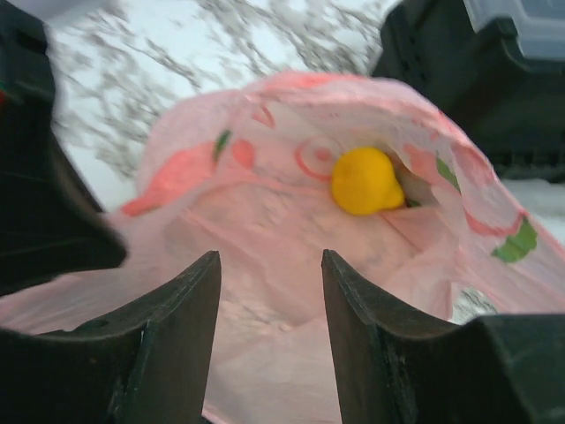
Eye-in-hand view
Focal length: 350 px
Prompt: How much farther away does the bag located at (265, 300) sit than the point at (538, 102)? In centimetres, please. No need to be exact.
Response: approx. 8 centimeters

Prompt: For this image, determine the depth of the yellow fruit located at (364, 180). In centimetres, please. No need to be exact.
Response: approx. 37 centimeters

Prompt: Which one is less deep in the scene, the point at (515, 128) or the point at (466, 318)?
Response: the point at (515, 128)

